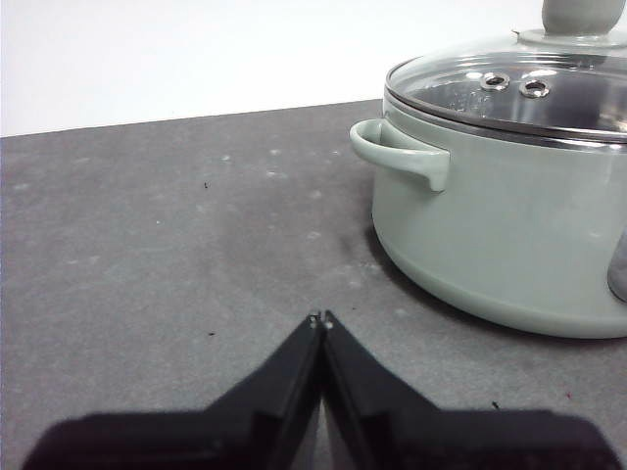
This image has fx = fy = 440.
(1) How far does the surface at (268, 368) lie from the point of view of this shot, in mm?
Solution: 95 millimetres.
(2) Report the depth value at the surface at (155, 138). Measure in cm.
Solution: 65.6 centimetres.
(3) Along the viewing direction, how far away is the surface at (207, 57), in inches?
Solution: 28.0 inches.
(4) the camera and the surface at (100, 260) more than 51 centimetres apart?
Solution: No.
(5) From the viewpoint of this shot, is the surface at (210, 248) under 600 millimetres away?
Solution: Yes.
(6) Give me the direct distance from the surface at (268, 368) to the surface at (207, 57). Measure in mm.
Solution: 712 millimetres.
